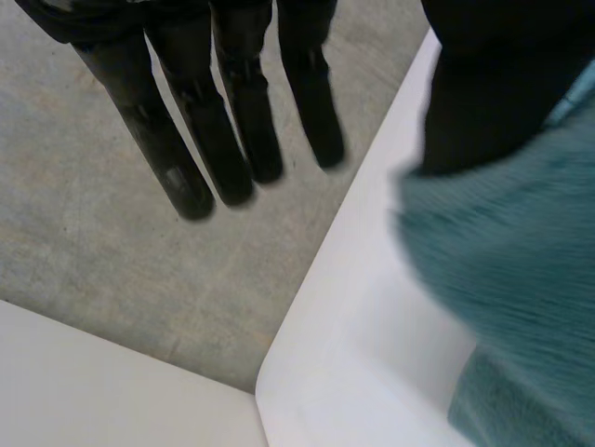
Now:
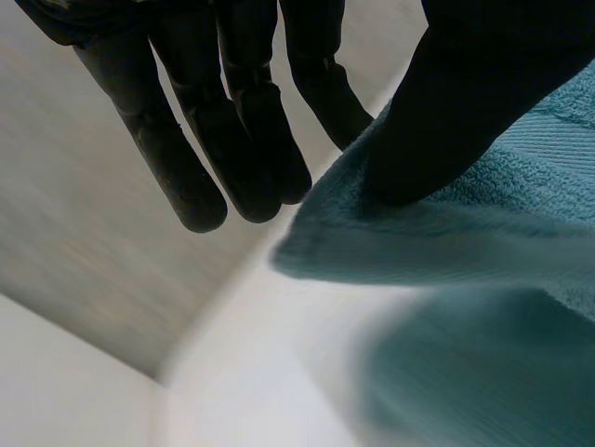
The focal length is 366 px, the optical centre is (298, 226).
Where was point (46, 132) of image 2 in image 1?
[119, 185]
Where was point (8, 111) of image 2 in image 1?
[83, 174]
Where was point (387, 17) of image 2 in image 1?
out of view
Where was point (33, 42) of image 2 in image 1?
[90, 103]
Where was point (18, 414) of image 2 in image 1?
out of view
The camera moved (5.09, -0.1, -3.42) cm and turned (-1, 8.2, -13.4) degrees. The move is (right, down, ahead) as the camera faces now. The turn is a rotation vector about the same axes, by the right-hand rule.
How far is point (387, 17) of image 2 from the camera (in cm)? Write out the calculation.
Match in image 1: out of view, so can't triangulate
Depth by eye ≈ 67.2 cm
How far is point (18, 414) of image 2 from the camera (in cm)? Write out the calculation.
Match in image 1: out of view, so can't triangulate
Depth by eye ≈ 34.5 cm
